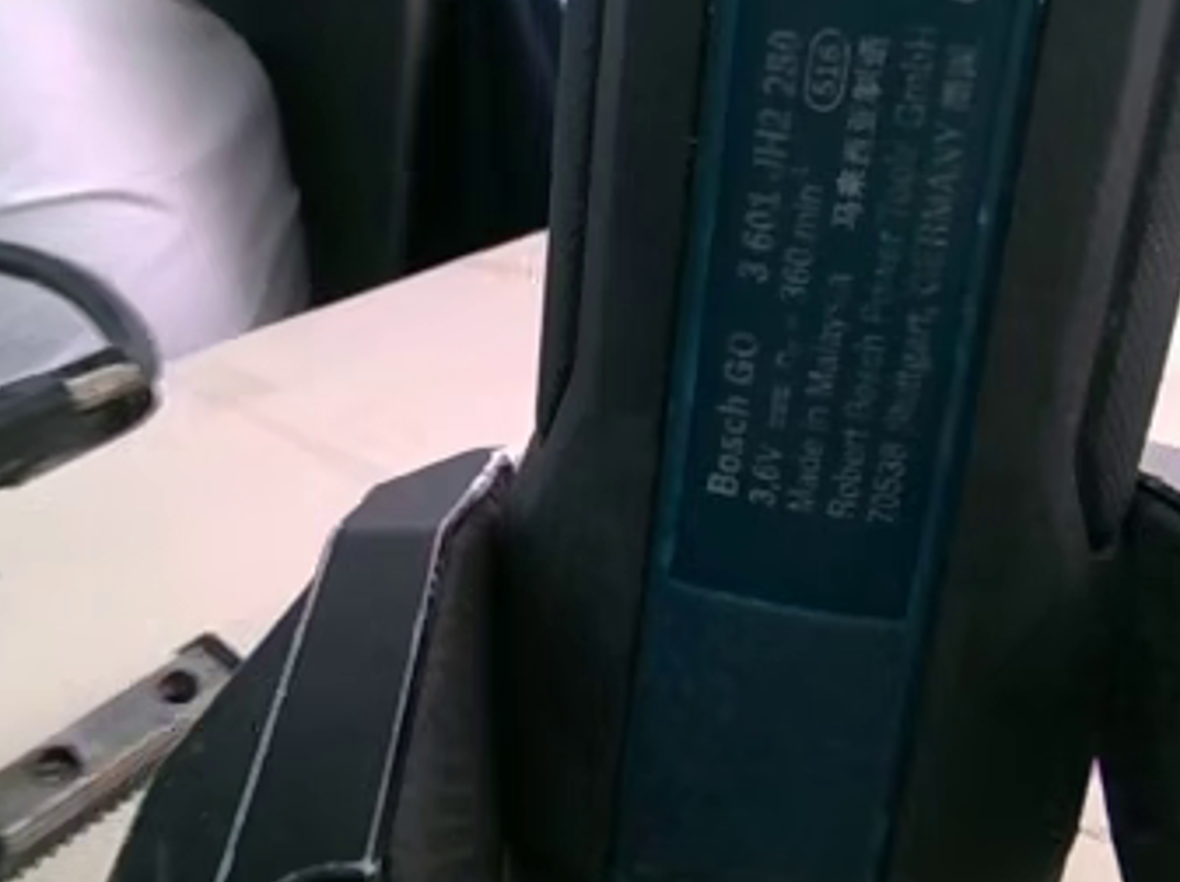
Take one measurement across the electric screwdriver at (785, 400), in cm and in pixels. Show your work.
True size ≈ 3.3 cm
Edges: (543, 376), (1143, 437)
Size in pixels = √((1143 - 543)² + (437 - 376)²) = 603 px
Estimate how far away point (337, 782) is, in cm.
6.2
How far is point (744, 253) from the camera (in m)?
0.069
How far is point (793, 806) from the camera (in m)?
0.077
